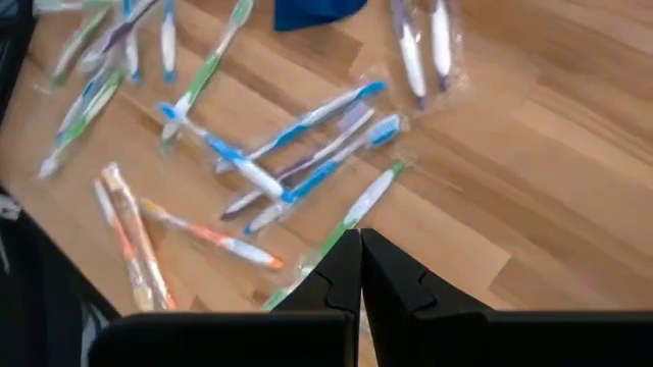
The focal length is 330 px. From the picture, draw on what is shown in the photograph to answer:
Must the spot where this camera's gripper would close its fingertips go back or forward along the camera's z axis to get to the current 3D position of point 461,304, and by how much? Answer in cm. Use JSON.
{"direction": "back", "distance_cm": 5.0}

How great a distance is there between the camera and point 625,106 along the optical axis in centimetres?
22.4

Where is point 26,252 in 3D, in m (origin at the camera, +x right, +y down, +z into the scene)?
(-0.848, 0.190, 0.902)

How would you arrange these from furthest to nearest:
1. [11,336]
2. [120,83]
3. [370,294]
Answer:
1. [11,336]
2. [120,83]
3. [370,294]

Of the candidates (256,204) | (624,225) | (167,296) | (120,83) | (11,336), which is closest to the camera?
(624,225)

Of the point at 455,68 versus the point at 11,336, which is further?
the point at 11,336

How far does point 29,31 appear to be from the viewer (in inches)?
17.73

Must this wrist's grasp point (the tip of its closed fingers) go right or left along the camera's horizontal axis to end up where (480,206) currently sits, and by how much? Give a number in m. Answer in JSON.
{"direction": "right", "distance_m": 0.104}

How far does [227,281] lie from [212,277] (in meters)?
0.018

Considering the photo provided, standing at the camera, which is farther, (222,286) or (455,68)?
(222,286)

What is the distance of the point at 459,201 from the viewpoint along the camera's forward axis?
0.859 feet

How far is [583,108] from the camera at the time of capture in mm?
232

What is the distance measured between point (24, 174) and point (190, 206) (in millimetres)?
303

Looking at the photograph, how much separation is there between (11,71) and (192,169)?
1.149 ft

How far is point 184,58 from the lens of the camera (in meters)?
0.359

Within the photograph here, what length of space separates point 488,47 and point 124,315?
1.554 feet

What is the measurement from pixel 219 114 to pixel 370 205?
18.5cm

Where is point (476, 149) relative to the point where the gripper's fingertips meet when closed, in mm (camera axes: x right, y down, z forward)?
(101, -45, 148)

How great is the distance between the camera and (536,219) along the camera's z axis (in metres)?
0.243

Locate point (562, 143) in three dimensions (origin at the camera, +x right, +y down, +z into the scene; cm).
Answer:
(16.6, -2.9, 23.7)

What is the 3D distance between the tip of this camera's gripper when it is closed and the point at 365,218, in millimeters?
178

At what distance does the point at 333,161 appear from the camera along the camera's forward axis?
29.2 centimetres

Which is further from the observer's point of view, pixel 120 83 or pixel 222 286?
pixel 120 83

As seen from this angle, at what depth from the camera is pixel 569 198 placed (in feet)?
0.773

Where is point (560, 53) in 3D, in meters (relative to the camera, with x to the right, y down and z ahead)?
(0.164, -0.094, 0.237)

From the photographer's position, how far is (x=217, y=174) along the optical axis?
1.121ft

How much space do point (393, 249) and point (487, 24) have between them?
241 millimetres
